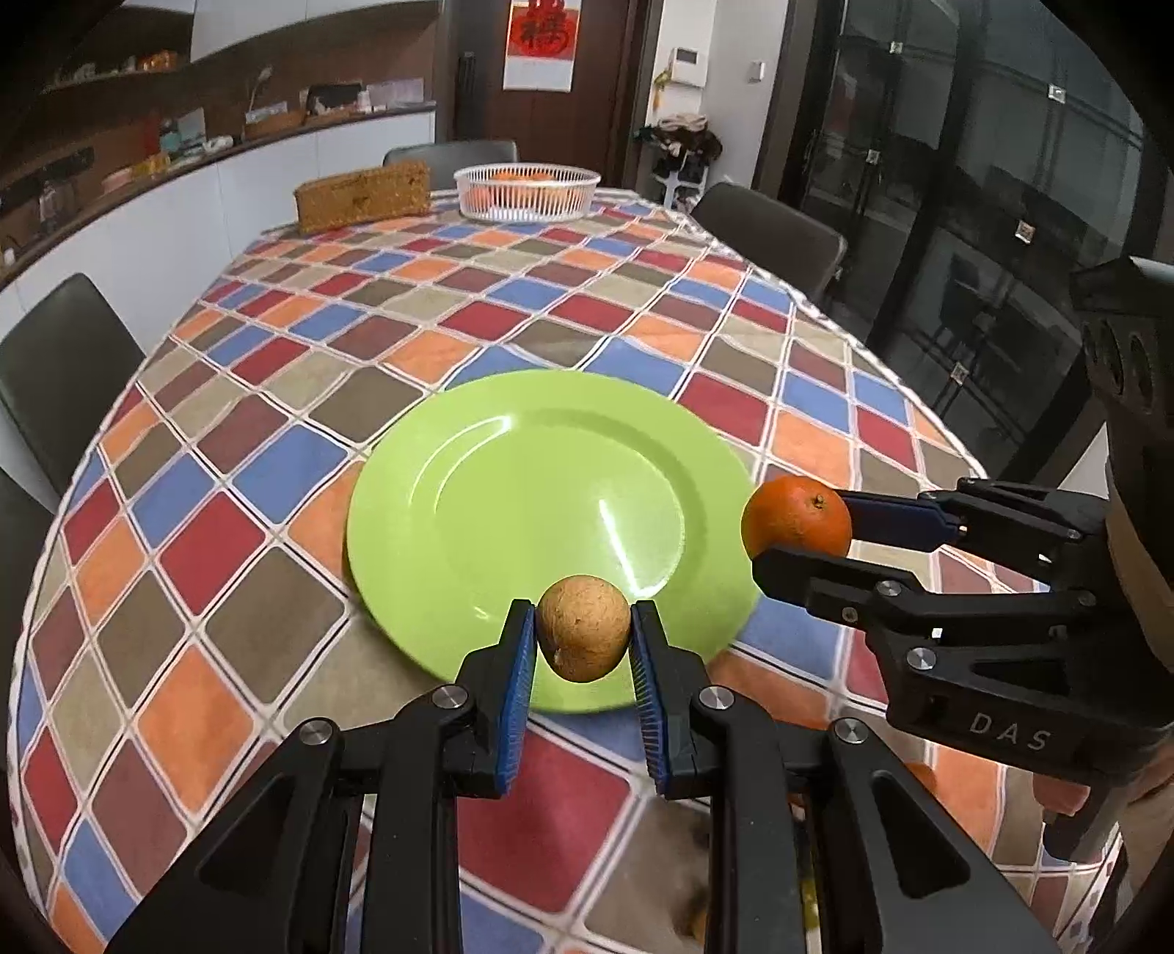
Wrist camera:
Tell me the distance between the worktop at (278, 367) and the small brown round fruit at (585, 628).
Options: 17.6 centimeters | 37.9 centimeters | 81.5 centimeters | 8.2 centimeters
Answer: 37.9 centimeters
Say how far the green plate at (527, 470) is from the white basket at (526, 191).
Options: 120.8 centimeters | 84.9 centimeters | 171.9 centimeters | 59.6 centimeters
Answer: 59.6 centimeters
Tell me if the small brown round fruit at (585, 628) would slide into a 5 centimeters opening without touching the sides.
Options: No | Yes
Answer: Yes
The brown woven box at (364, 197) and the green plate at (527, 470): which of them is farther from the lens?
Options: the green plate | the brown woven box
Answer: the brown woven box
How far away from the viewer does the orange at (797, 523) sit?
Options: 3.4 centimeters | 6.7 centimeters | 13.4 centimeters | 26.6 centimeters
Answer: 13.4 centimeters
